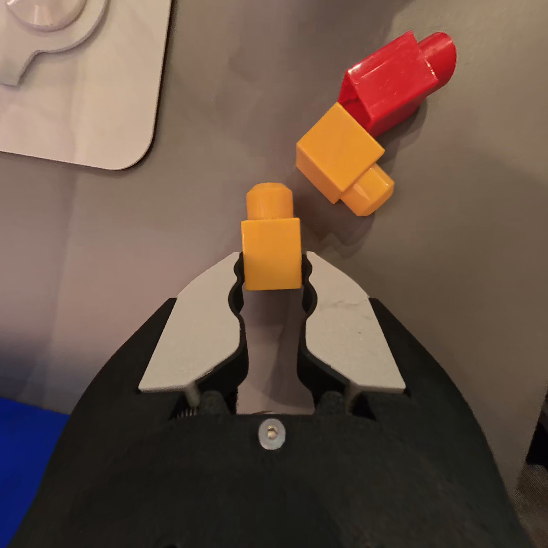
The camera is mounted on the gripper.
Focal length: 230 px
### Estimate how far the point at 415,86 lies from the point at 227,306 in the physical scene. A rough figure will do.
Approx. 15cm.

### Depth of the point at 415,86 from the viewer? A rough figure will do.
Approx. 12cm.

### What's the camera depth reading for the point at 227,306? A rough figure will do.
Approx. 9cm.

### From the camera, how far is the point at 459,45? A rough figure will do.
Approx. 15cm.

